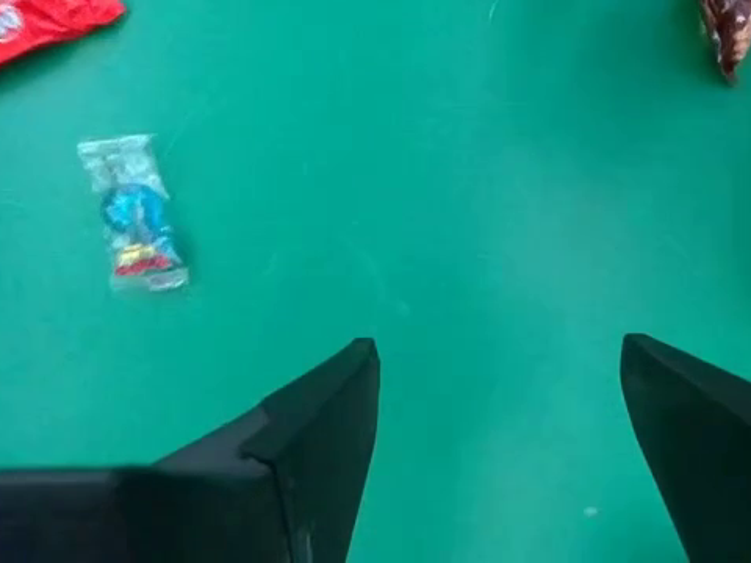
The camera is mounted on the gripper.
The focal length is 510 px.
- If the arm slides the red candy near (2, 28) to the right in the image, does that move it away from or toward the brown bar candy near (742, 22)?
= toward
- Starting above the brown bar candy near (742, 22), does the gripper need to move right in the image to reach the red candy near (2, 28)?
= no
